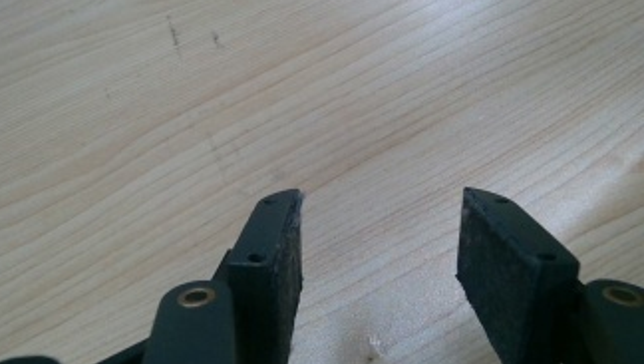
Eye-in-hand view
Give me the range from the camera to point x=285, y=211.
~9.4 cm
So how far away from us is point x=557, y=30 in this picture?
~19.0 cm
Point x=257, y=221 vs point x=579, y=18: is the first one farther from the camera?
nope
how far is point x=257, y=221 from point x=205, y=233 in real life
~9.0 cm
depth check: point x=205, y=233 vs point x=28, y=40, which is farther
point x=28, y=40
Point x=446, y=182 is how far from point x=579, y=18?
~10.4 cm
